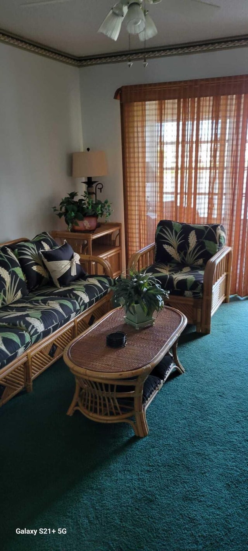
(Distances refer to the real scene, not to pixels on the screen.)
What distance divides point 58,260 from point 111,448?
1.63 metres

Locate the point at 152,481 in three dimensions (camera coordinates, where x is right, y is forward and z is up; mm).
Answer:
(132, 1881, -947)

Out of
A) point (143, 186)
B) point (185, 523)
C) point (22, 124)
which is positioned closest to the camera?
point (185, 523)

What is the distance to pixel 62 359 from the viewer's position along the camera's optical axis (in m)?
3.07

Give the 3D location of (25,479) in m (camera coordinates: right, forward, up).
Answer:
(-0.46, 1.91, -0.95)

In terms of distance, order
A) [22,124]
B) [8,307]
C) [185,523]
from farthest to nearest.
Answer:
[22,124]
[8,307]
[185,523]

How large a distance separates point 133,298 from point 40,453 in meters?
0.97

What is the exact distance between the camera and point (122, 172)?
4430 millimetres

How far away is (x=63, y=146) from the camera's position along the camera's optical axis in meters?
4.25

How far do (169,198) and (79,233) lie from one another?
3.27 ft

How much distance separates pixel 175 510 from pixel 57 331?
1.41m

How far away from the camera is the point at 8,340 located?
236cm

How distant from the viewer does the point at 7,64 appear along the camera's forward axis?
133 inches

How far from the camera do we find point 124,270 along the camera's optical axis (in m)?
4.73

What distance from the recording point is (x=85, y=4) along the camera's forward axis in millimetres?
2754

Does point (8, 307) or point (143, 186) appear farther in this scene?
point (143, 186)

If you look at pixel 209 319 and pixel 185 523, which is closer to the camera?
pixel 185 523

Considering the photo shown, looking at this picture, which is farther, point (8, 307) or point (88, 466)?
point (8, 307)

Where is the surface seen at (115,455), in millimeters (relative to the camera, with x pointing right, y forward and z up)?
(-42, 2049, -900)

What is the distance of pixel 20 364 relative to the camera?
8.02 ft

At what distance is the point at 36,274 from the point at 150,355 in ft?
4.71

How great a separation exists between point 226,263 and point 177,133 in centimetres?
135

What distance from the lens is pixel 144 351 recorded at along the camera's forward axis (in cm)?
223
